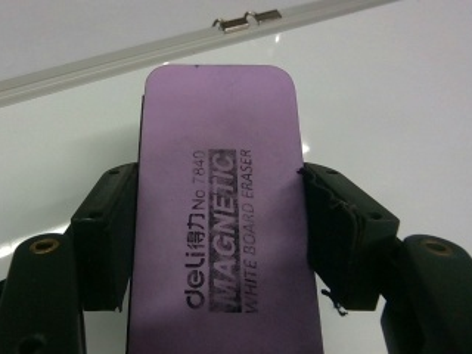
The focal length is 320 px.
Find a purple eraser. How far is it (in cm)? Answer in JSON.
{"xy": [224, 295], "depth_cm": 7.9}
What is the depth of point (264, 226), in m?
0.085
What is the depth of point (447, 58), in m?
0.216
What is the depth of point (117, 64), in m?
0.196
